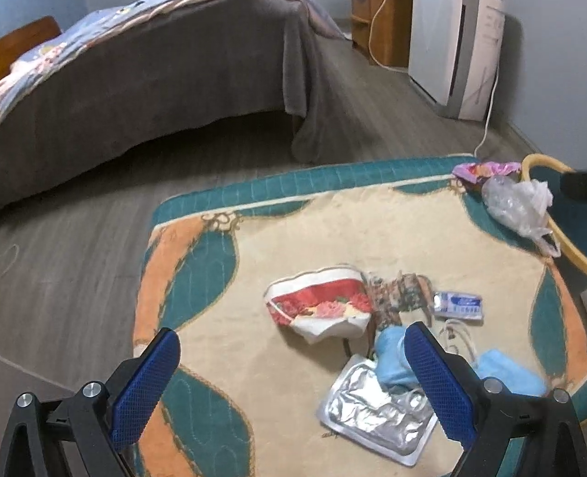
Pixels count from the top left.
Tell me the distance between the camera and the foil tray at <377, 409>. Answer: 18.4 cm
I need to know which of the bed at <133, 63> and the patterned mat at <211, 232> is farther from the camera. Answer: The bed
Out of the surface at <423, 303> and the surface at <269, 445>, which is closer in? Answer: The surface at <269, 445>
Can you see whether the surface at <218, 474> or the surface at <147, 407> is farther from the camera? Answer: The surface at <218, 474>
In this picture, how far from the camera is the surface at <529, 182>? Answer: 23.9 cm
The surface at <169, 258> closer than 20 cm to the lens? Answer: Nope
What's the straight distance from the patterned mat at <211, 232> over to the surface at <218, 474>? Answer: 26.0 cm
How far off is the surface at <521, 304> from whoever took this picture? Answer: 22.8 cm
